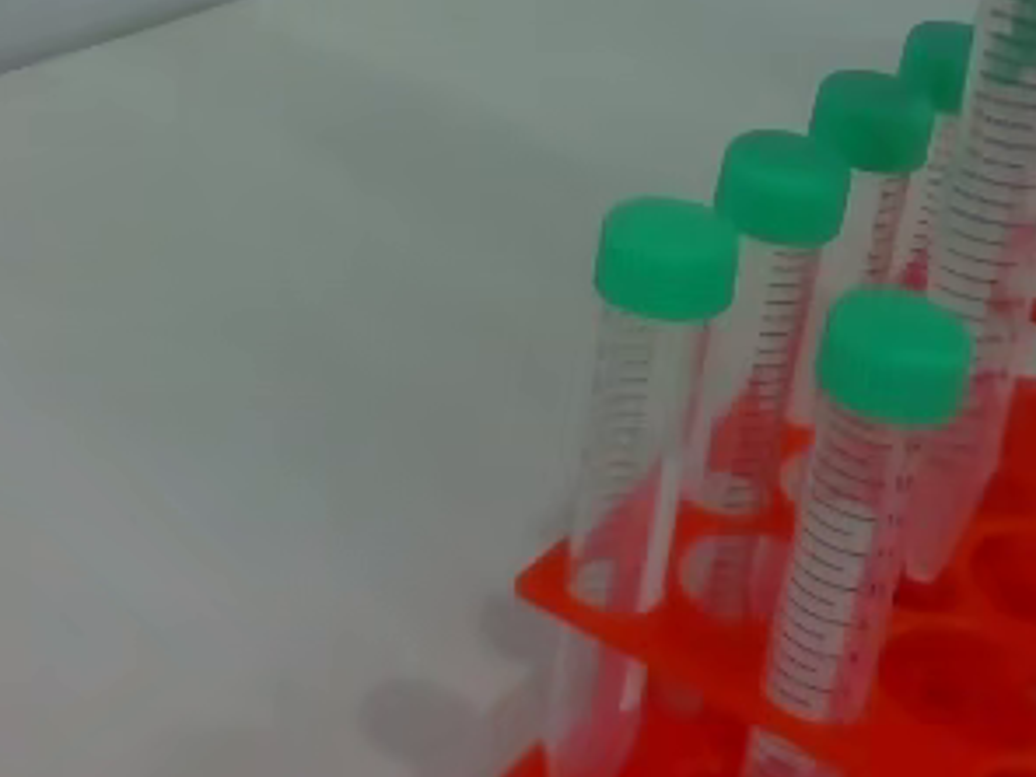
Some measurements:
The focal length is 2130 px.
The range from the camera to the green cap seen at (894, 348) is 29.5 cm.
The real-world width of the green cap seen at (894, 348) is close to 1.9 cm.
